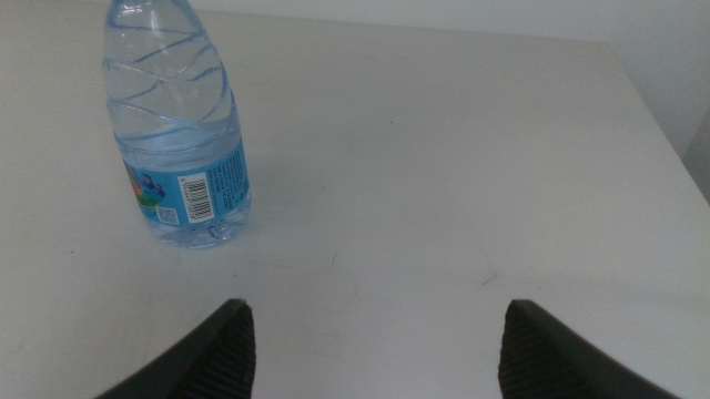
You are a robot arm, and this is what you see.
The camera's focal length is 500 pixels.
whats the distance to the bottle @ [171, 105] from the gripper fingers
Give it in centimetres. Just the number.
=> 17.0
